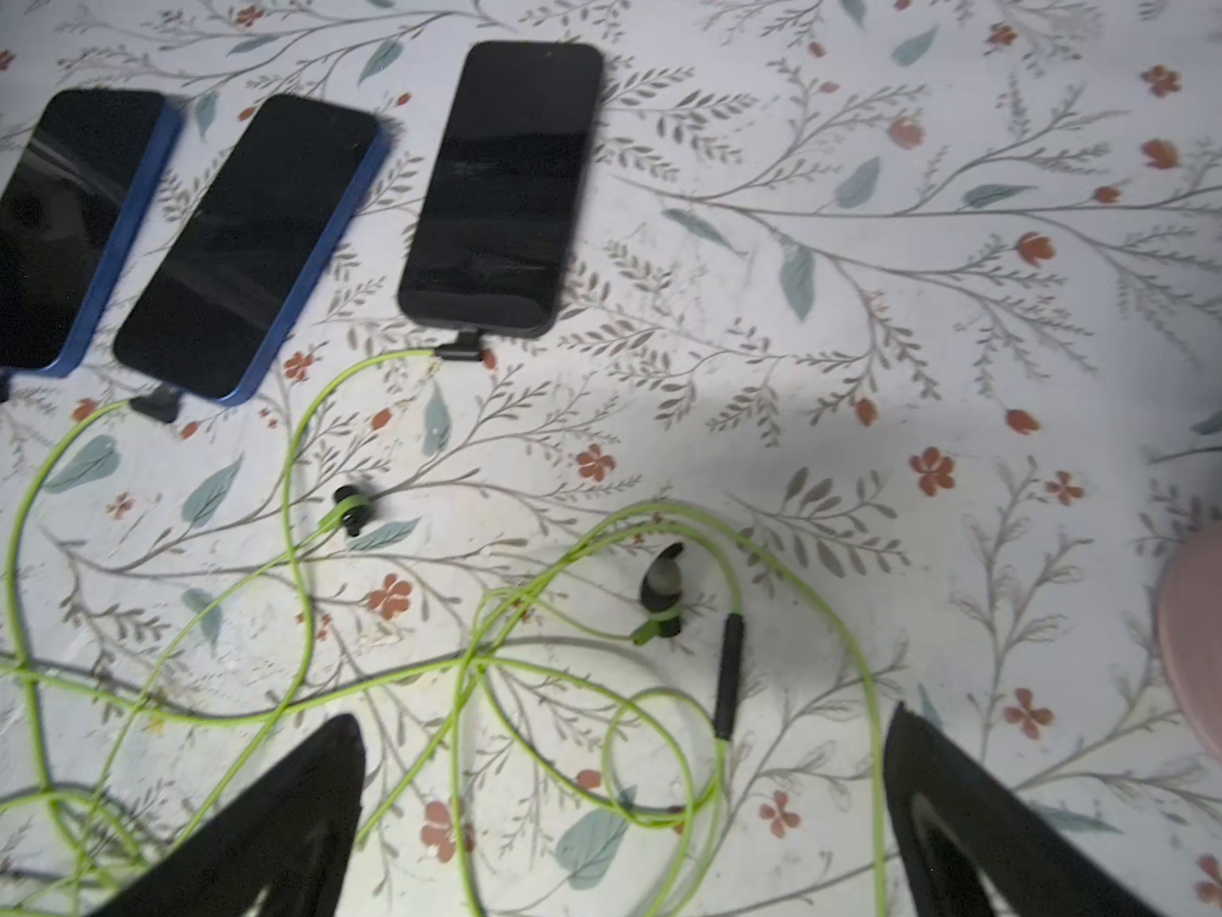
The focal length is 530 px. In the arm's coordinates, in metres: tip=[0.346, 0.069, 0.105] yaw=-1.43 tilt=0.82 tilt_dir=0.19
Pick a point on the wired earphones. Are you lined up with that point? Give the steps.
Wired earphones: at (661, 593)
Spot straight below the gripper: (649, 706)
Gap right in the image ≈ 0.004 m
Gap up in the image ≈ 0.034 m
Image right, in the arm's axes = (cos(yaw), sin(yaw)) = (cos(-1.43), sin(-1.43)) = (0.140, -0.990)
Image up, in the arm's axes = (-sin(yaw), cos(yaw)) = (0.990, 0.140)
Move = gap right * image right + gap up * image up = 0.004 * (0.140, -0.990) + 0.034 * (0.990, 0.140) = (0.034, 0.001) m
New position = tip + move = (0.346, 0.069) + (0.034, 0.001) = (0.380, 0.070) m
Length of the move = sqrt(0.034^2 + 0.001^2) = 0.034 m
Lined up (within 0.02 m)? 0.034 >= 0.02, so no
